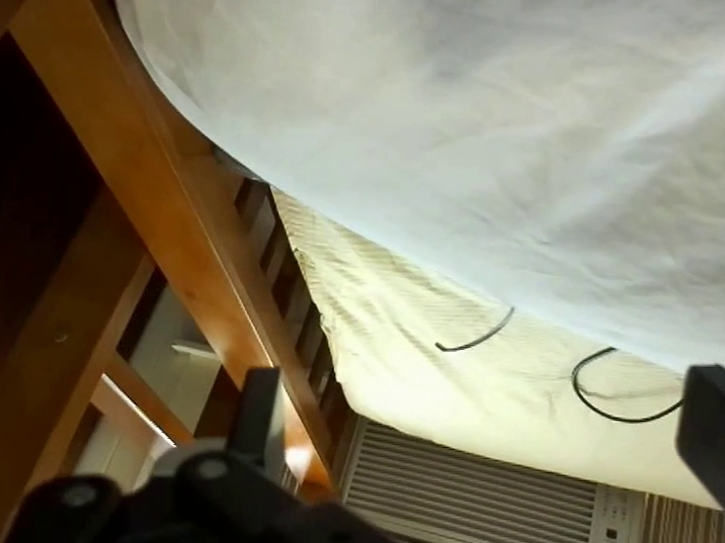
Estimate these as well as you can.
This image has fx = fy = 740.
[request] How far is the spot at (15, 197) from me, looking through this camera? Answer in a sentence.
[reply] The spot at (15, 197) has a depth from the camera of 978 millimetres.
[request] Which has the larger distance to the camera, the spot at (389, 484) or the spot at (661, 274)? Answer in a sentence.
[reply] Of the spot at (389, 484) and the spot at (661, 274), the one sitting further away is the spot at (389, 484).
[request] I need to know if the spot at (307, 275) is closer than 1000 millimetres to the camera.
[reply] yep
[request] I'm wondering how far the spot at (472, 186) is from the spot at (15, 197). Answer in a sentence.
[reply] The straight-line distance between the spot at (15, 197) and the spot at (472, 186) is 864 millimetres.
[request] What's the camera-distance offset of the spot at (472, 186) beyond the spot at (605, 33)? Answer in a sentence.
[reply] Relative to the camera, the spot at (472, 186) is deeper than the spot at (605, 33) by 78 millimetres.
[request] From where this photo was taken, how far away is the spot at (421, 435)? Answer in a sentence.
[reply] The depth at the spot at (421, 435) is 1045 millimetres.
